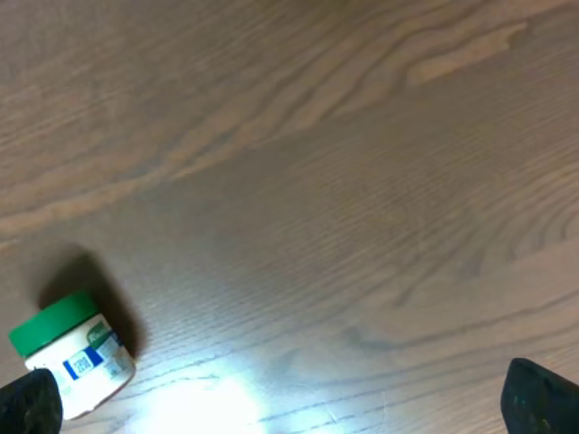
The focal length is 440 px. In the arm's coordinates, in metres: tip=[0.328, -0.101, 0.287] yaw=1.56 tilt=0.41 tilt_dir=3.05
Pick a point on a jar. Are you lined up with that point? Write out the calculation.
Jar: at (67, 343)
Going straight down, the gripper lands at: (261, 274)
Error right in the image ≈ -0.144 m
Error up in the image ≈ -0.047 m
Image right, in the arm's axes = (cos(yaw), sin(yaw)) = (cos(1.56), sin(1.56)) = (0.011, 1.000)
Image up, in the arm's axes = (-sin(yaw), cos(yaw)) = (-1.000, 0.011)
Move = error right × image right + error up × image up = -0.144 × (0.011, 1.000) + (-0.047) × (-1.000, 0.011) = (0.045, -0.145) m
Target = tip + move = (0.328, -0.101) + (0.045, -0.145) = (0.373, -0.246) m
Length of the move = √(0.045² + (-0.145)²) = 0.152 m
Lined up (within 0.02 m)? 0.152 ≥ 0.02, so no
